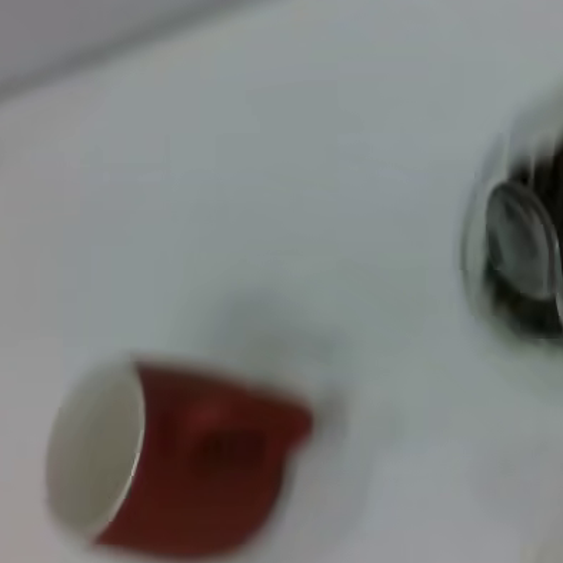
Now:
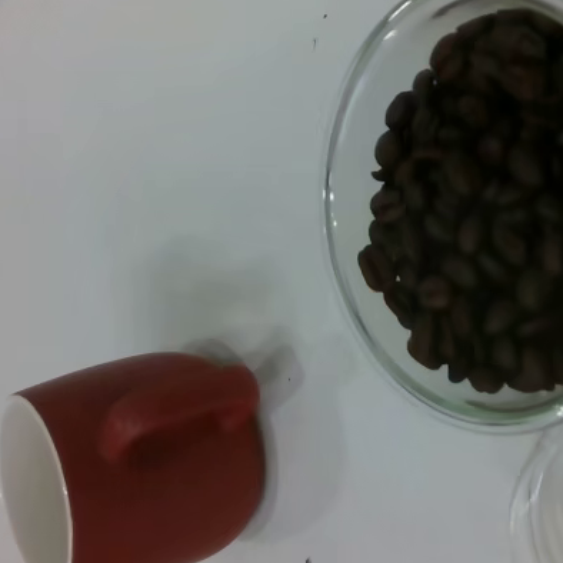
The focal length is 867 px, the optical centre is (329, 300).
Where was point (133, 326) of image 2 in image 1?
[179, 352]
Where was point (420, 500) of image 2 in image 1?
[426, 558]
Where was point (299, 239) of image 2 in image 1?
[384, 322]
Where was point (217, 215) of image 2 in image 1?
[310, 283]
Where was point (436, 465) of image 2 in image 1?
[452, 531]
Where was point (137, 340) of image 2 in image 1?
[178, 365]
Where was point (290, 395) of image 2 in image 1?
[327, 445]
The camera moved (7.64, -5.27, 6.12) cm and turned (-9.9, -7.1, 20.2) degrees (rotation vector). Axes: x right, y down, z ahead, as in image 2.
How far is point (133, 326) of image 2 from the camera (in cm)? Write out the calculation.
Match in image 1: (179, 352)
Lens distortion: small
With the camera's turn undone = (179, 352) rotated by (9.9, 7.1, -20.2) degrees = (287, 234)
Disparity in x = 287 − 133 = 154 px
Pixels from centre = 287 − 329 = -42 px
Depth = (focal length × move right − pixels from centre × move ahead) ÷ disparity = (867 × 7.64 − (-42) × 6.12) ÷ 154 = (6623.88 − (-257.04)) ÷ 154 = 6880.92 ÷ 154 = 44.7 cm
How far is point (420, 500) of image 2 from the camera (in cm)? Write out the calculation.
Match in image 1: (426, 558)
Lens distortion: small
With the camera's turn undone = (426, 558) rotated by (9.9, 7.1, -20.2) degrees = (588, 342)
Disparity in x = 588 − 420 = 168 px
Pixels from centre = 588 − 329 = 259 px
Depth = (focal length × move right − pixels from centre × move ahead) ÷ disparity = (867 × 7.64 − 259 × 6.12) ÷ 168 = (6623.88 − 1585.08) ÷ 168 = 5038.8 ÷ 168 = 30.0 cm
